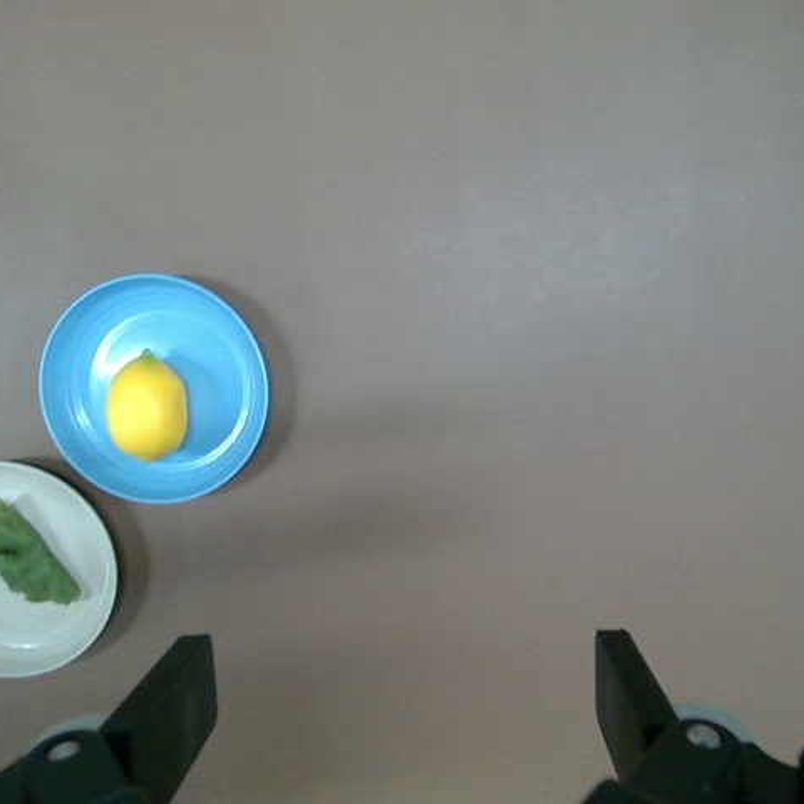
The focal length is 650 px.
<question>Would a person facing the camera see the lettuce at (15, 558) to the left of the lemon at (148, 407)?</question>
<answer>No.</answer>
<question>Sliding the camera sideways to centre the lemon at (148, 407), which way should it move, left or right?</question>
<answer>Left.</answer>
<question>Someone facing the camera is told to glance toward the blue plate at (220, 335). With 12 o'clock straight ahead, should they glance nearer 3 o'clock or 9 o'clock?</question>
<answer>3 o'clock.</answer>
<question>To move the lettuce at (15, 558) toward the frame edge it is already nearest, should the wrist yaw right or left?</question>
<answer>Right.</answer>
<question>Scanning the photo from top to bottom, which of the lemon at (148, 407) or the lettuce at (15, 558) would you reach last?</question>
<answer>The lettuce.</answer>
